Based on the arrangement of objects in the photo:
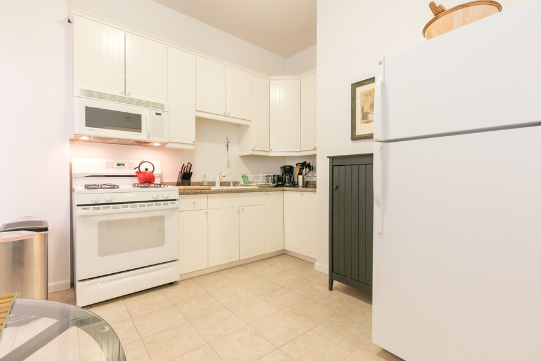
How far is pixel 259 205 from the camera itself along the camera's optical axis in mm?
3119

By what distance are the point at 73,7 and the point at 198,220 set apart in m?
2.47

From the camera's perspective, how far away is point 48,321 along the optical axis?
0.76 meters

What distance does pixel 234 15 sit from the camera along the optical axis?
3.21 meters

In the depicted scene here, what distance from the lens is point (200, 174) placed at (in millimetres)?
3322

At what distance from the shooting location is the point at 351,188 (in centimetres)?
211

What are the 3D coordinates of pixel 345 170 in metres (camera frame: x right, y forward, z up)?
(0.66, 2.15, 0.08)

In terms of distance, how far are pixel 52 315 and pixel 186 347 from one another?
0.98m

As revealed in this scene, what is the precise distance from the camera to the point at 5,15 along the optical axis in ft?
7.10

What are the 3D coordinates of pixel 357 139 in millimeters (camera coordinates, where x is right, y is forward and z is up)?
(875, 2445, 408)

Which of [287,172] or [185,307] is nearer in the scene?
[185,307]

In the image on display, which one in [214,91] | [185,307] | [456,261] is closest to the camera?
[456,261]

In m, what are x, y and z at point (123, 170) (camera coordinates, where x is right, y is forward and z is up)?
(-1.61, 2.68, 0.11)

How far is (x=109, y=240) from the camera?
207cm

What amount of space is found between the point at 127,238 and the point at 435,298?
228cm

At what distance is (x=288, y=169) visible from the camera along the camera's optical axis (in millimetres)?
3783

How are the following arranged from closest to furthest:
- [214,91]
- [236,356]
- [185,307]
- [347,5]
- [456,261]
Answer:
1. [456,261]
2. [236,356]
3. [185,307]
4. [347,5]
5. [214,91]

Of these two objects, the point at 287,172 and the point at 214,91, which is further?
the point at 287,172

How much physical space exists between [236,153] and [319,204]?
61.9 inches

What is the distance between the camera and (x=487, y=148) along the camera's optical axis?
1043 millimetres

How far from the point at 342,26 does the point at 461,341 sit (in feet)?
9.20

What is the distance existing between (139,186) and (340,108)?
2184mm
